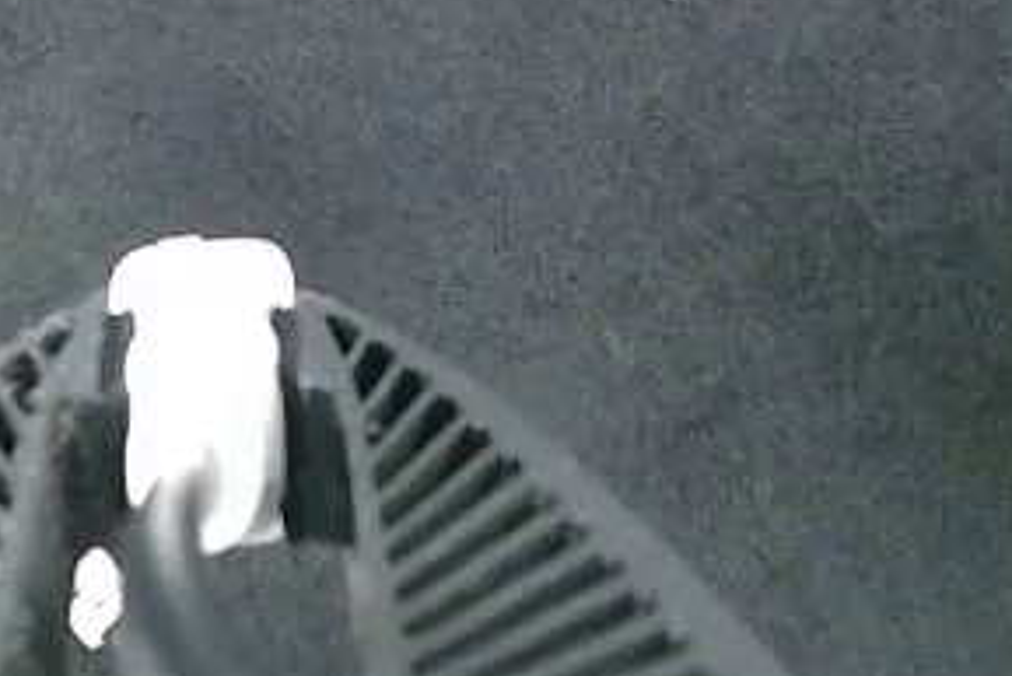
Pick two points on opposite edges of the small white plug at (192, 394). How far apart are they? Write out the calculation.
Real size ≈ 1.2 cm
Endpoints: (127, 394), (281, 394)
Size in pixels = 281 − 127 = 154 px
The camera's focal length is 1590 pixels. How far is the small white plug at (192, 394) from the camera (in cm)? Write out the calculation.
Distance = focal length × real size ÷ size in pixels = 1590 × 1.2 ÷ 154 = 12.4 cm
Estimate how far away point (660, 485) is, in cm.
21.8
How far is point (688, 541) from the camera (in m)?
0.213
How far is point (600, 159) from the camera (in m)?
0.243
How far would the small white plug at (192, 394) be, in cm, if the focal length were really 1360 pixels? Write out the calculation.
Distance = focal length × real size ÷ size in pixels = 1360 × 1.2 ÷ 154 = 10.6 cm
